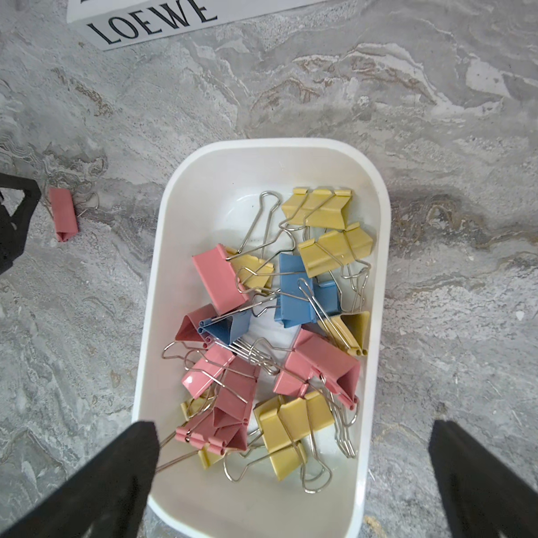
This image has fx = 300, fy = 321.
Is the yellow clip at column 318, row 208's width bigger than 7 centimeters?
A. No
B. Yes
A
